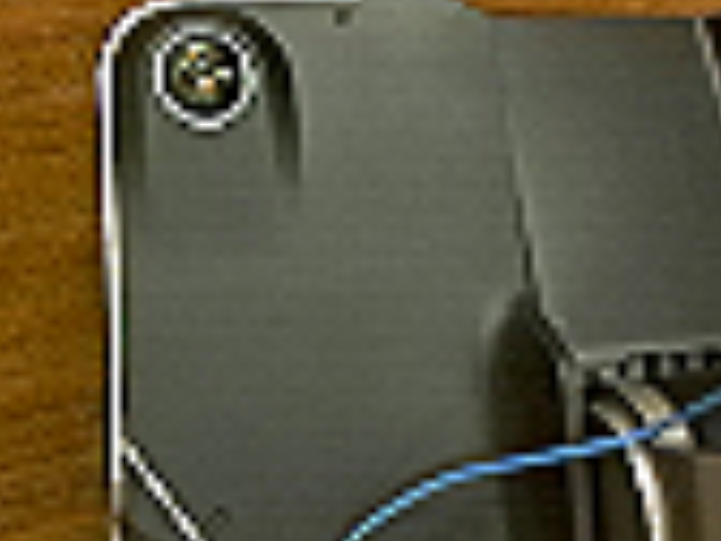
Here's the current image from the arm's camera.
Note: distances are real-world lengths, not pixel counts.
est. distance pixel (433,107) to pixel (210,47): 13.0 cm
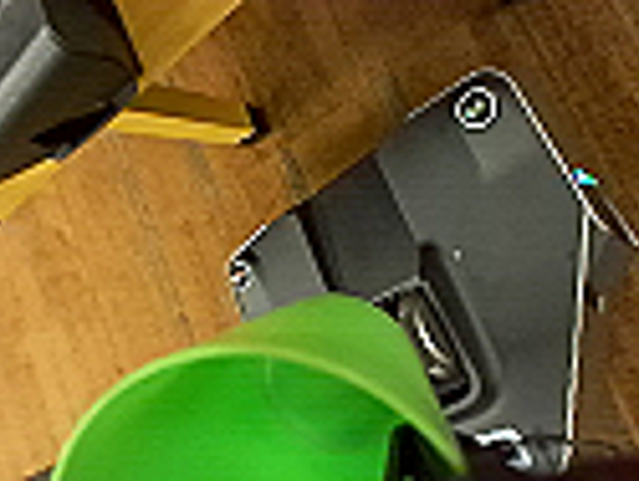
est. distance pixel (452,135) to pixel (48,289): 193.8 cm
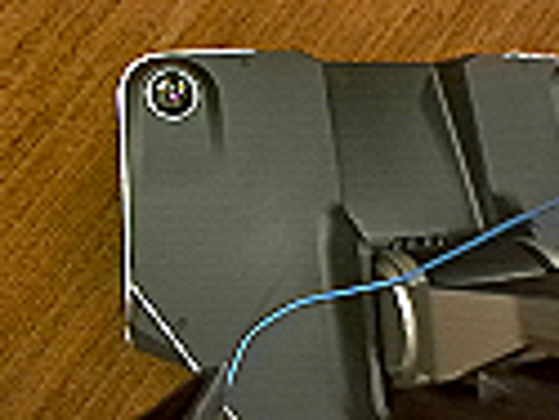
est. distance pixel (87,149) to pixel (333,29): 50.8 cm
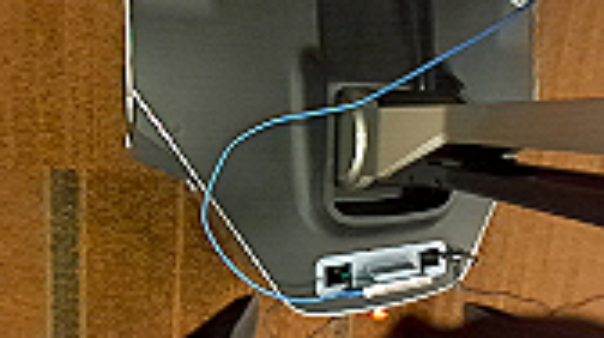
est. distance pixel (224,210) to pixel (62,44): 47.3 cm
